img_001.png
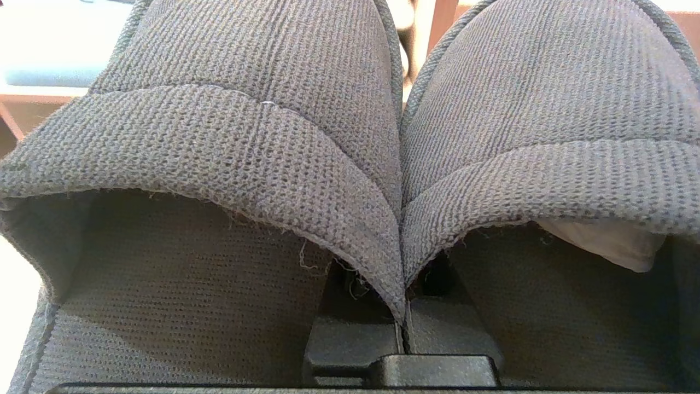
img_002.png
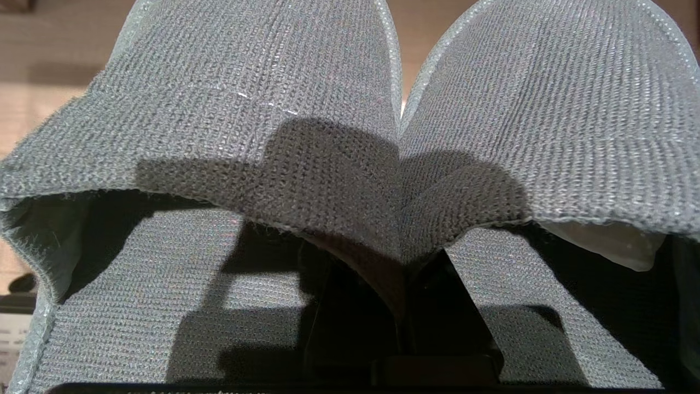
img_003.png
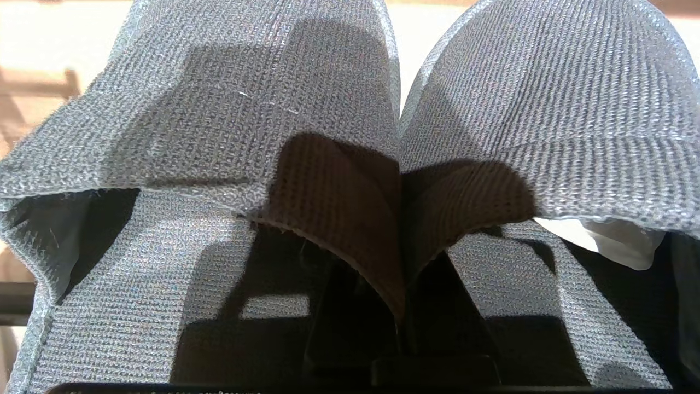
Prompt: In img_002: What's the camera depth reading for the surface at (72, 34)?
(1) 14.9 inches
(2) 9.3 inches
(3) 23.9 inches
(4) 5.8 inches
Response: (3) 23.9 inches

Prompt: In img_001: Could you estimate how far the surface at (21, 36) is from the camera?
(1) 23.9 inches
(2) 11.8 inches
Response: (1) 23.9 inches

